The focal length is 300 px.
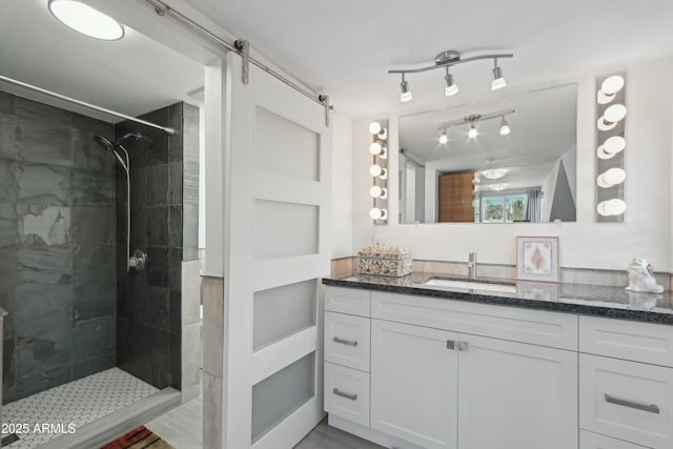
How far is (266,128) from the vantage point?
162 cm

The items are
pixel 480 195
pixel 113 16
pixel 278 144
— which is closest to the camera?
pixel 113 16

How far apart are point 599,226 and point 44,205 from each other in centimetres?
378

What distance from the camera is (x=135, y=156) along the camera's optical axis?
258 cm

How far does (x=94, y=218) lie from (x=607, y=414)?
11.6 ft

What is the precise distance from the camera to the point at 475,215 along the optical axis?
211cm

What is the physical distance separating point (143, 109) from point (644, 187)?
3401 millimetres

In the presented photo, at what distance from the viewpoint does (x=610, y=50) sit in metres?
1.54

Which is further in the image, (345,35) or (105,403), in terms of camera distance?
(105,403)

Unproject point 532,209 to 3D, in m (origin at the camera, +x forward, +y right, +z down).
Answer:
(1.94, 1.26, -0.09)

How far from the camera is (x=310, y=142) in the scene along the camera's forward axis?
1.94m

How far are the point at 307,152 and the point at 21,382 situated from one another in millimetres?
2619

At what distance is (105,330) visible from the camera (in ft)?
8.65

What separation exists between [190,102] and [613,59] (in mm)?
2666

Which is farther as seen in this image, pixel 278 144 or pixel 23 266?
pixel 23 266

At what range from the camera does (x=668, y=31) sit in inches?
54.4

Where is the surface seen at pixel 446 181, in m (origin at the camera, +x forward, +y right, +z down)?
(2.22, 0.81, -0.32)

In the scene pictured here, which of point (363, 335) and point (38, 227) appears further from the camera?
point (38, 227)

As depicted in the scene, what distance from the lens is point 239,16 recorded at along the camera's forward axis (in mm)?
1312

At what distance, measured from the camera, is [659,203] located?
1.63 m

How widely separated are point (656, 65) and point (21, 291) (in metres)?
4.25

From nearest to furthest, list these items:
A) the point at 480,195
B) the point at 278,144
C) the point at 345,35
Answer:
the point at 345,35 → the point at 278,144 → the point at 480,195

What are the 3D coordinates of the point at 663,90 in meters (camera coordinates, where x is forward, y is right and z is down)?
(1.62, 1.75, -0.72)
